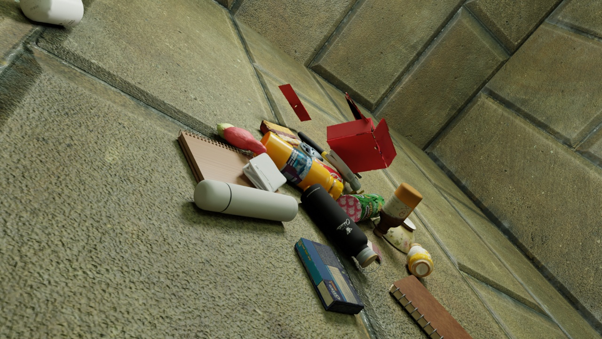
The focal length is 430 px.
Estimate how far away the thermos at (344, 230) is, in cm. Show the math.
Edge pixels: (305, 189), (371, 263)
Actual size parallel to the image plane ≈ 21.9 cm
Size in the image = √((371 − 305)² + (263 − 189)²) = 99 px
Depth = focal length × actual size ÷ size in the image = 430 × 21.9 ÷ 99 = 95.1 cm
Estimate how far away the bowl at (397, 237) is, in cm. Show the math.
Edge pixels: (373, 220), (409, 251)
Actual size parallel to the image plane ≈ 13.6 cm
Size in the image = √((409 − 373)² + (251 − 220)²) = 48 px
Depth = focal length × actual size ÷ size in the image = 430 × 13.6 ÷ 48 = 121.8 cm
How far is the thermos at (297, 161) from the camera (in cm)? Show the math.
Edge pixels: (260, 142), (342, 193)
Actual size parallel to the image plane ≈ 23.6 cm
Size in the image = √((342 − 260)² + (193 − 142)²) = 97 px
Depth = focal length × actual size ÷ size in the image = 430 × 23.6 ÷ 97 = 104.6 cm
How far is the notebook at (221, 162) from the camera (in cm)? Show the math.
Edge pixels: (180, 131), (255, 187)
Actual size parallel to the image plane ≈ 19.0 cm
Size in the image = √((255 − 180)² + (187 − 131)²) = 94 px
Depth = focal length × actual size ÷ size in the image = 430 × 19.0 ÷ 94 = 86.9 cm
